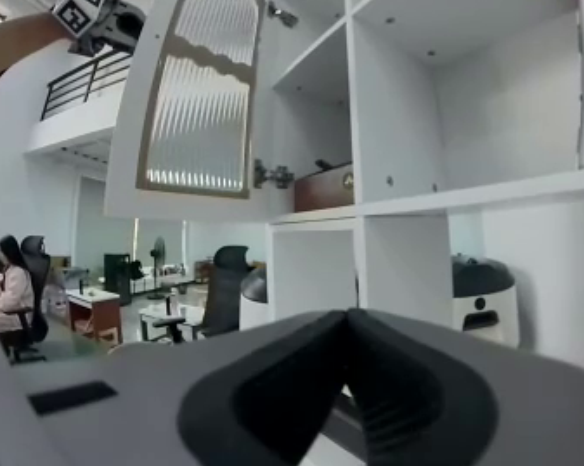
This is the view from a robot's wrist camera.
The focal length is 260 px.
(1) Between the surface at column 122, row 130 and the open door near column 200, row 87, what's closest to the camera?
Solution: The surface at column 122, row 130
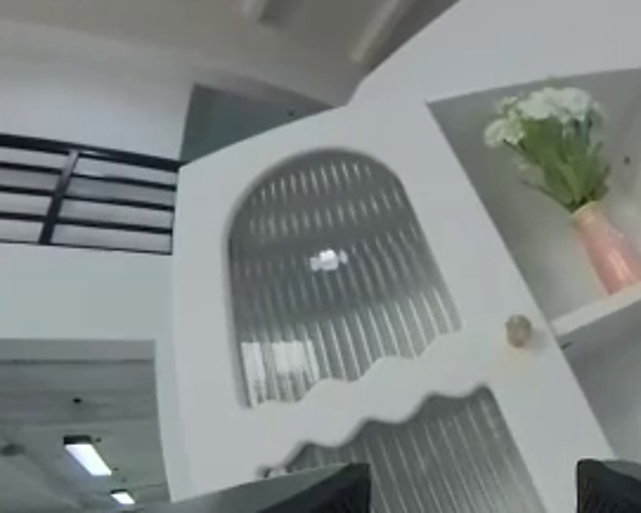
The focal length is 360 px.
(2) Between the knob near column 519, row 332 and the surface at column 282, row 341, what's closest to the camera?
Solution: The knob near column 519, row 332
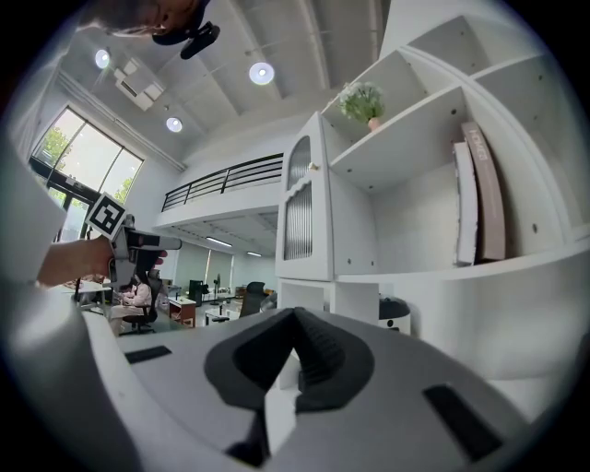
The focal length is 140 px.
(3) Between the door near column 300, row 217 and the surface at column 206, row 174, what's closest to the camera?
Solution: The door near column 300, row 217
